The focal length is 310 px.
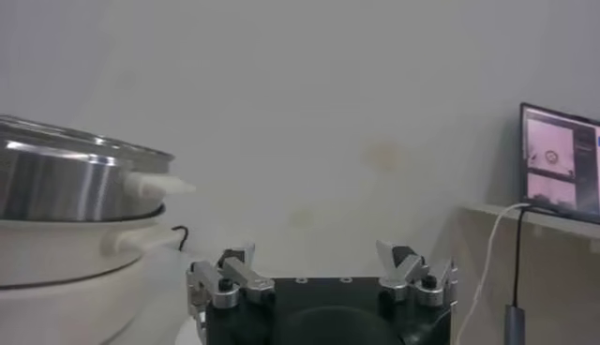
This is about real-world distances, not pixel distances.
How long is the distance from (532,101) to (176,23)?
871mm

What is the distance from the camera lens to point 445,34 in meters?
0.720

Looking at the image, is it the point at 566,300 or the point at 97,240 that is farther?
the point at 566,300

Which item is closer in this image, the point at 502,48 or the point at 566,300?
the point at 566,300

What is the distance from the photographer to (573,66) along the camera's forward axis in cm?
73.6

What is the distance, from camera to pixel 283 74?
712mm

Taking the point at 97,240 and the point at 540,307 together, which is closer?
the point at 97,240

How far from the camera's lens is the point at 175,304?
0.466 metres

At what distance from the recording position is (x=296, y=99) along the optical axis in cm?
70.9

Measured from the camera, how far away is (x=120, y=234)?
1.003 ft

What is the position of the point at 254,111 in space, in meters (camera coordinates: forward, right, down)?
(0.716, -0.111, -0.156)

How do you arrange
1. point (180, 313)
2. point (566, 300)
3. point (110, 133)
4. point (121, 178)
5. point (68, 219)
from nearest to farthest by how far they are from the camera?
1. point (68, 219)
2. point (121, 178)
3. point (180, 313)
4. point (566, 300)
5. point (110, 133)

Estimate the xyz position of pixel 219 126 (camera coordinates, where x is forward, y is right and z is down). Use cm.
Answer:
(72.5, -19.4, -12.3)

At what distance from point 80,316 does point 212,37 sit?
2.110ft

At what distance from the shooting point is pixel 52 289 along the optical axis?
27.1 centimetres

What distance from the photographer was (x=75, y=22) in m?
0.724

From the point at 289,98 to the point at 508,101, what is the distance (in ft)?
1.706

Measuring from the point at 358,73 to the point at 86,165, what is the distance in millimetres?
590

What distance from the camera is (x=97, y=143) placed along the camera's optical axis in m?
0.279

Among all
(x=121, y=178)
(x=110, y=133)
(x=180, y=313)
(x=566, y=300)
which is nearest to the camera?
(x=121, y=178)

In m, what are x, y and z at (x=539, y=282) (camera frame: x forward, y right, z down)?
(0.621, 0.482, 0.212)

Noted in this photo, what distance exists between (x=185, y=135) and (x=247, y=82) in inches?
7.58

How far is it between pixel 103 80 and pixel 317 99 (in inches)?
19.94
